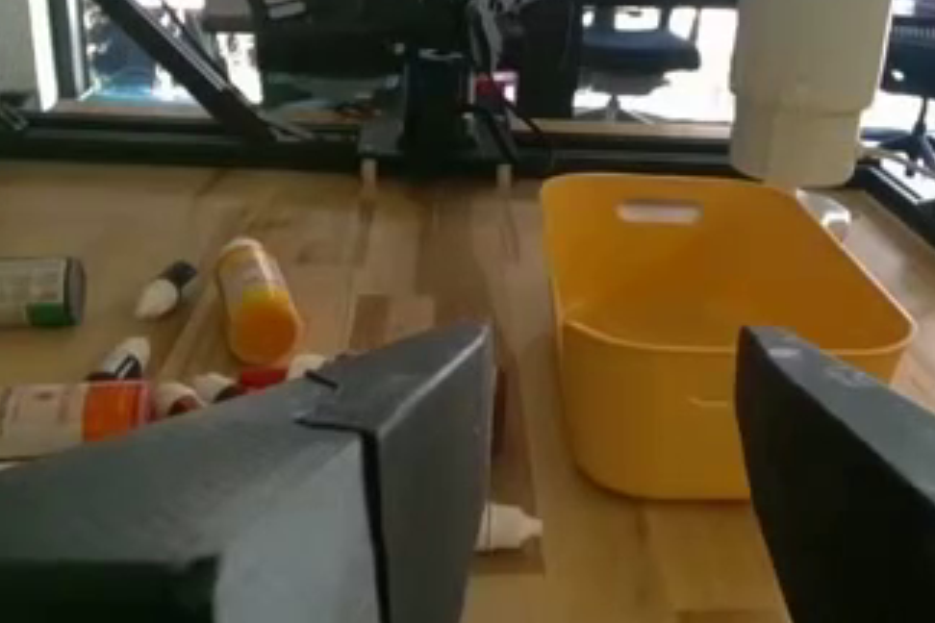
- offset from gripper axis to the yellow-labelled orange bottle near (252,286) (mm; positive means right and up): -154, -149
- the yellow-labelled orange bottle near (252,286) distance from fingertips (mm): 390
